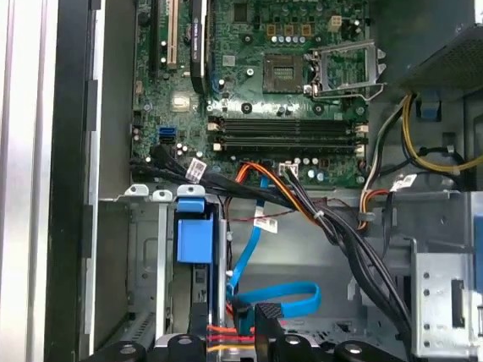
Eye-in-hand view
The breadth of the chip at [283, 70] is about 4.0 cm.
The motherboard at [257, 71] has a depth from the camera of 35.4 cm.
